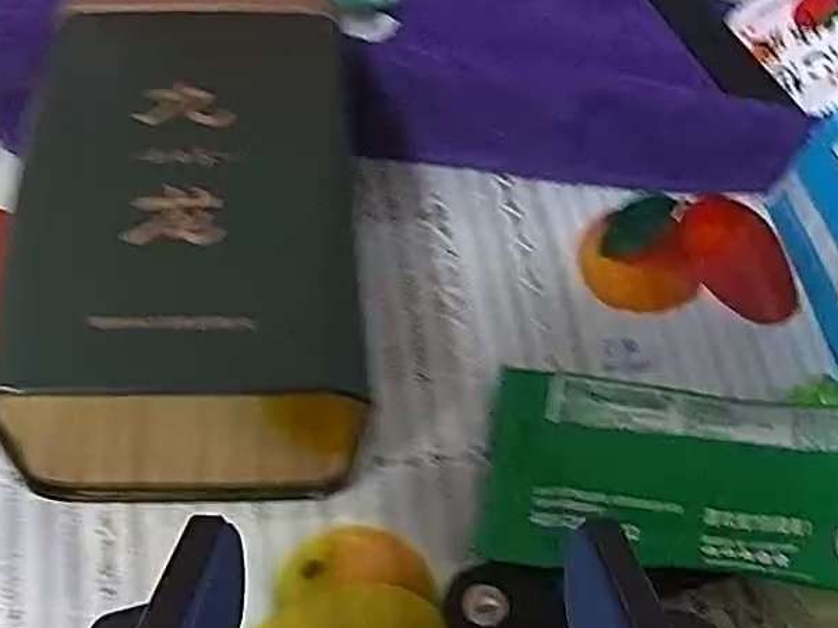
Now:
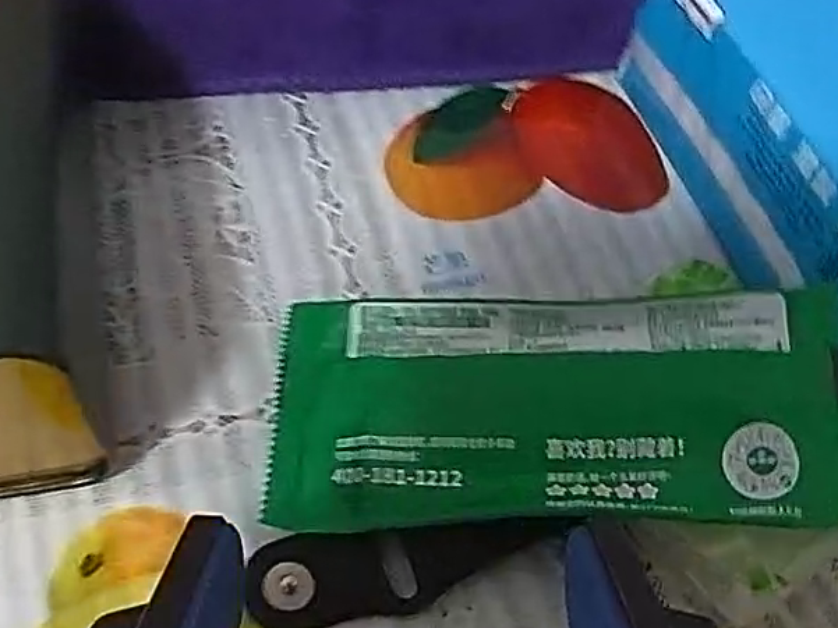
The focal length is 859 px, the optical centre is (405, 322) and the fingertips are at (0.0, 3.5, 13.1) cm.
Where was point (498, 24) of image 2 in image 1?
[682, 145]
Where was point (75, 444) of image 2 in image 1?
[314, 464]
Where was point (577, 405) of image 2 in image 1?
[731, 484]
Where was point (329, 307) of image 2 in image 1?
[534, 375]
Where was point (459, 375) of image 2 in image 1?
[641, 447]
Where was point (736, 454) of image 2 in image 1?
out of view
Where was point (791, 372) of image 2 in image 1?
out of view
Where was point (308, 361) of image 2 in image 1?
[516, 419]
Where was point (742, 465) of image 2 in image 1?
out of view
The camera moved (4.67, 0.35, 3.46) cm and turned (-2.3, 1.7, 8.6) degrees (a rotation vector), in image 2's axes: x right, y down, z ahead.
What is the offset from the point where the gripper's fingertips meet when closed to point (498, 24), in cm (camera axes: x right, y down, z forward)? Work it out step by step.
Match in image 1: (682, 145)
Lens distortion: too large to triangulate
Depth by eye ≈ 23.4 cm
Right of the camera ≈ 2.7 cm
Down from the camera ≈ -8.5 cm
Offset = (right, down, depth) - fingertips = (2.7, -8.5, 23.4) - (0.0, 3.5, 13.1) = (2.7, -12.0, 10.3) cm
If I closed now, would that point be between the fingertips? no
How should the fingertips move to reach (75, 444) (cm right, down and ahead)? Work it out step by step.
Match in image 1: (314, 464)
Lens distortion: too large to triangulate
Depth by eye ≈ 15.8 cm
Right of the camera ≈ -6.4 cm
Down from the camera ≈ 2.4 cm
Offset = (right, down, depth) - fingertips = (-6.4, 2.4, 15.8) - (0.0, 3.5, 13.1) = (-6.4, -1.1, 2.7) cm
If I closed now, would that point be between the fingertips? no
